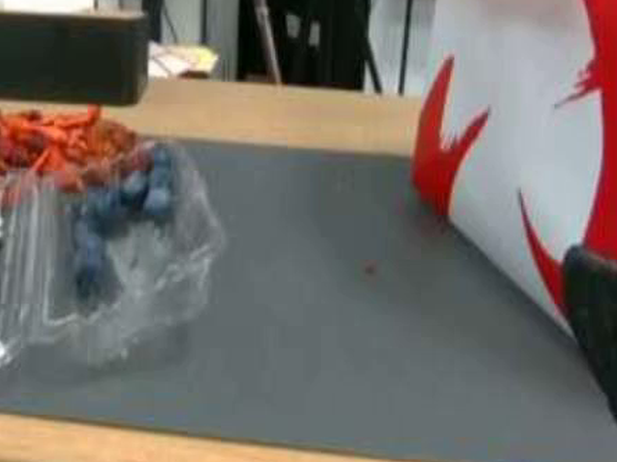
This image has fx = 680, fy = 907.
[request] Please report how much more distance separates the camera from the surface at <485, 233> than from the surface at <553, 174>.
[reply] ~3.2 inches
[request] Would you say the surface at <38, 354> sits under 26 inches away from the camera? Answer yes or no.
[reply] yes
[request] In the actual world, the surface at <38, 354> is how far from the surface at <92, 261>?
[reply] ~2.7 inches
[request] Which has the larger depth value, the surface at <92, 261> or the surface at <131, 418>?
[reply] the surface at <92, 261>
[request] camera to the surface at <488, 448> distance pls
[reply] ~12.9 inches
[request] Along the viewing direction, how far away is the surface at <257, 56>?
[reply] ~116.1 inches
